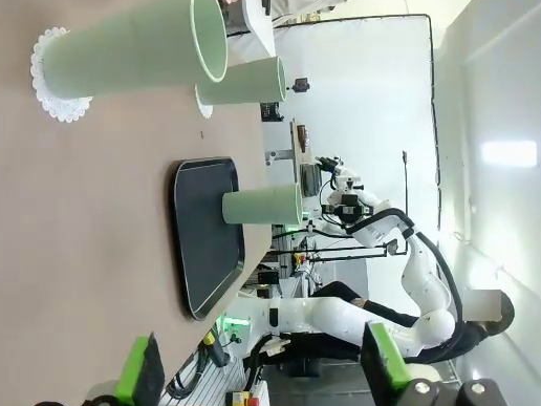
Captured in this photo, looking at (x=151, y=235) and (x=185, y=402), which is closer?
(x=151, y=235)

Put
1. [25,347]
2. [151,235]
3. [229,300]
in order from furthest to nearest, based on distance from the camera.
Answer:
[229,300] > [151,235] > [25,347]

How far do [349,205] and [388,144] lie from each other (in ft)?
9.053

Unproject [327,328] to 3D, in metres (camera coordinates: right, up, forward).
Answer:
(0.166, -0.363, 1.051)

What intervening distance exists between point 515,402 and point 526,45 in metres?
2.883

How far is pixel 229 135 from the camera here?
2.868ft

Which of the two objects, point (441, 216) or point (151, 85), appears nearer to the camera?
point (151, 85)

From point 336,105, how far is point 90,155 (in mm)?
3443

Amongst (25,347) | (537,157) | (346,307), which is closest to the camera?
(25,347)

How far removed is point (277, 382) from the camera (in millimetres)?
4261

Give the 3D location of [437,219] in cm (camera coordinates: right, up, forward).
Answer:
(176.1, -17.5, 374.5)

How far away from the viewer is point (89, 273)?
13.82 inches

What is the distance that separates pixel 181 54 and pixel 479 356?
421.2 cm

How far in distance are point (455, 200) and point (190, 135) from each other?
401.4 centimetres

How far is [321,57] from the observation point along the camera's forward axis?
3.497m

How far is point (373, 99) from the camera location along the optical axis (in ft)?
11.639

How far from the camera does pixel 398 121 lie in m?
3.579

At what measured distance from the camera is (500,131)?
2.908 m

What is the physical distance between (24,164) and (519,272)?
3.371 metres

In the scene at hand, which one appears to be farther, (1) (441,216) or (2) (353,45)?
(1) (441,216)

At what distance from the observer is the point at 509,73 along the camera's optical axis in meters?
2.588

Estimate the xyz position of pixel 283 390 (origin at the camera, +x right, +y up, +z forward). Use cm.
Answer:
(16.1, -223.4, 415.8)

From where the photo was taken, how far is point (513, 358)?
262.9 cm
